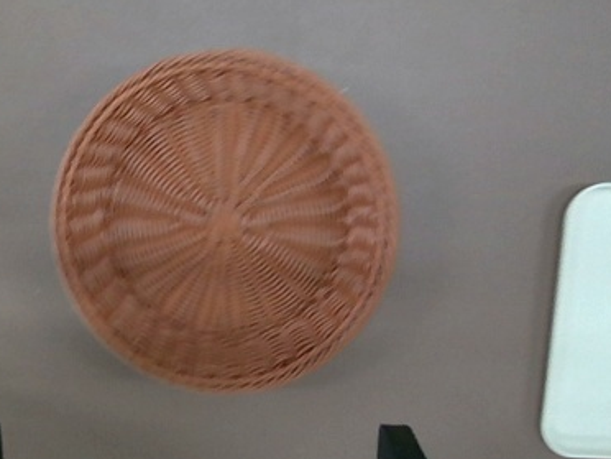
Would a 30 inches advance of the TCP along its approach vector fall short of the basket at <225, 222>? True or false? false
